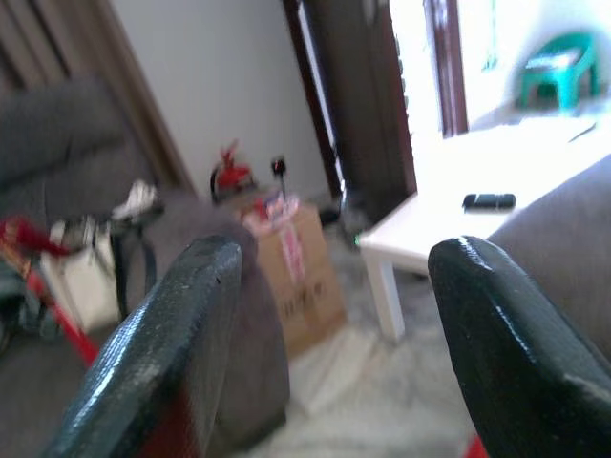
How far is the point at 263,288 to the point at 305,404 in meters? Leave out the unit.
0.385
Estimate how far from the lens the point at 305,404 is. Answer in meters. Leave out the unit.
1.014
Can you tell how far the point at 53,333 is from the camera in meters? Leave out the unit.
0.830
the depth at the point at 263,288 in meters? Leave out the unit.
0.836
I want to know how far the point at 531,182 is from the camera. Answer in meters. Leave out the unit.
1.034
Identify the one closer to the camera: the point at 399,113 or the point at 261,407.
point at 261,407
